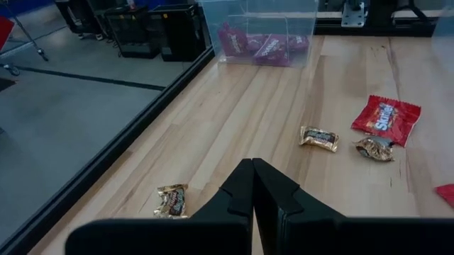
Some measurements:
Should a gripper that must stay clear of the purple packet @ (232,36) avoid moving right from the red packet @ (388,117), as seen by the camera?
no
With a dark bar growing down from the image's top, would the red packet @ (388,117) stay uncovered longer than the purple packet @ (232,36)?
yes
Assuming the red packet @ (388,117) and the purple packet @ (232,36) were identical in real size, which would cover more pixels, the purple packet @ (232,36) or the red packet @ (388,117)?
the red packet
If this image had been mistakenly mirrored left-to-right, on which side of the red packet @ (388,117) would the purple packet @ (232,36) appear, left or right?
right
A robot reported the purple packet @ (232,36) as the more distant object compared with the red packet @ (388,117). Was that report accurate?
yes
